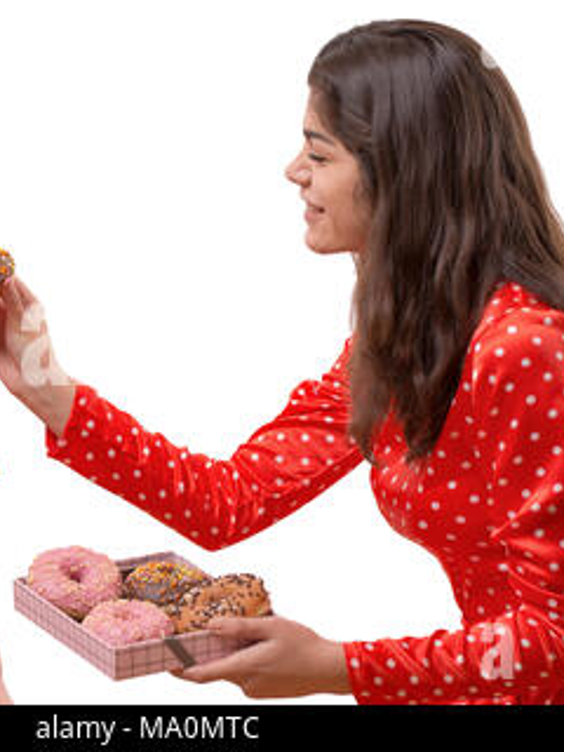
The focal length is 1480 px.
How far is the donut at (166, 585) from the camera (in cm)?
281.6
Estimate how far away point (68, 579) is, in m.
2.80
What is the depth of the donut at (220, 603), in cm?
272.1
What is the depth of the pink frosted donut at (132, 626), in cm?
264.1
